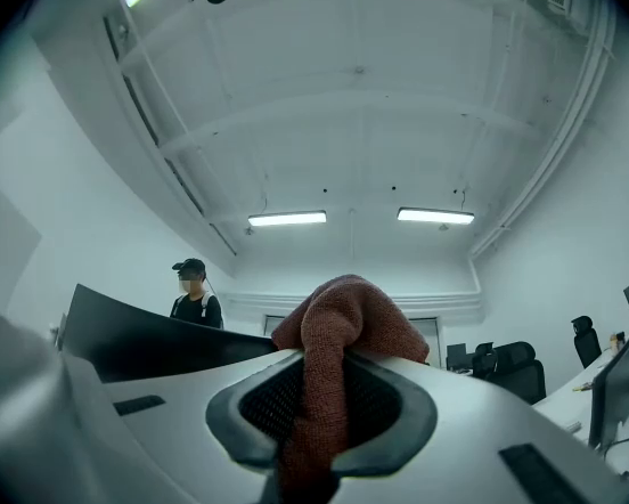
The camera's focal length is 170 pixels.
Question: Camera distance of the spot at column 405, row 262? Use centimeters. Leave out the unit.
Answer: 303.9

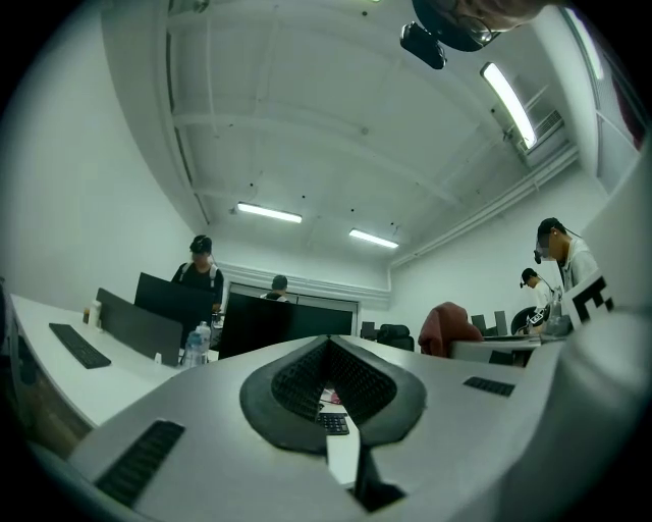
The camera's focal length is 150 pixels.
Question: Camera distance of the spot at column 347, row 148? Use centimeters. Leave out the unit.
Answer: 187.7

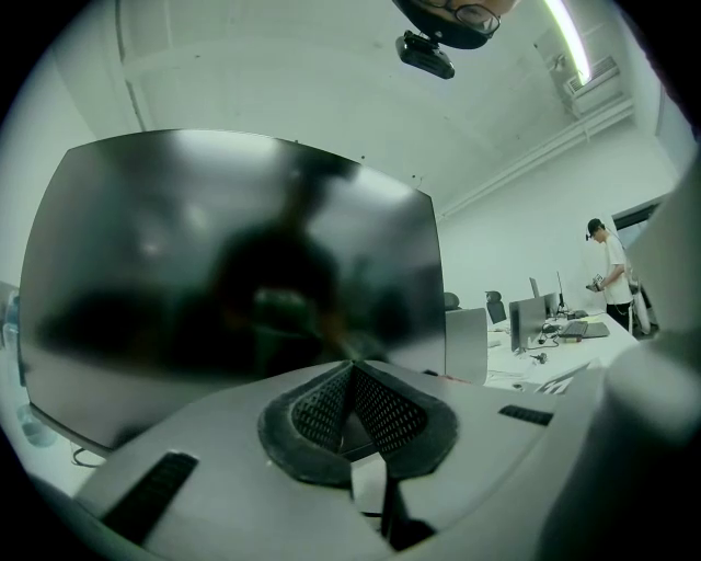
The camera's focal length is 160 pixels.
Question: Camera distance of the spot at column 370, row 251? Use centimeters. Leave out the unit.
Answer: 19.2

